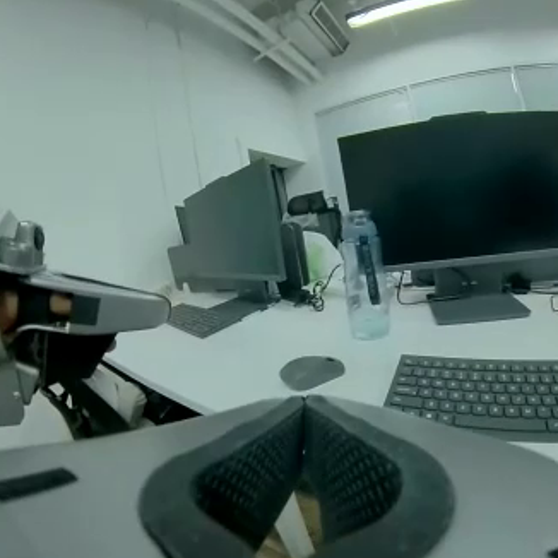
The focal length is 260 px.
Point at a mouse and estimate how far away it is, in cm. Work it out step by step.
Position in the image: (312, 373)
Endpoints: (279, 373), (343, 373)
Size in the image = 343 - 279 = 64 px
Physical size: about 10.6 cm
Distance from the camera = focal length * physical size / size in the image = 260 * 10.6 / 64 = 43.1 cm
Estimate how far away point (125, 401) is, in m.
0.59
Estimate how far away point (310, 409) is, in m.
0.10
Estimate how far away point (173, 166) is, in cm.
158.6
